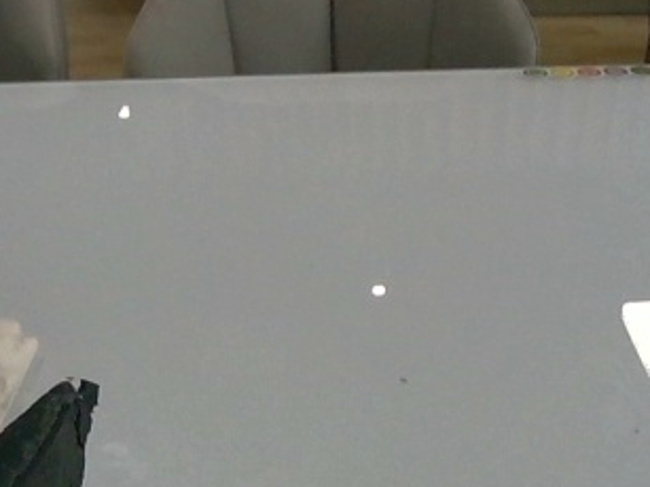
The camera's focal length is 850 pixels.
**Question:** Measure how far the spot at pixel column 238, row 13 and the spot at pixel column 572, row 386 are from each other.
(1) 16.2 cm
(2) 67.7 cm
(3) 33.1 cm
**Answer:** 2

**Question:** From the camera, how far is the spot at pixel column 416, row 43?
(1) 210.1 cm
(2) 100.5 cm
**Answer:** 2

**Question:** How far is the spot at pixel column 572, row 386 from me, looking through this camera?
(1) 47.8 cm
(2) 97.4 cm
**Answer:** 1

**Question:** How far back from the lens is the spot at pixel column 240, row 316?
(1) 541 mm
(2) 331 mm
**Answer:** 1

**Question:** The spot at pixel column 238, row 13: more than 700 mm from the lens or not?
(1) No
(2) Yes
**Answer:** 2

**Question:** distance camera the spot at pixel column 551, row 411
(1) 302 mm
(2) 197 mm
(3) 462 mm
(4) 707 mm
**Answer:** 3

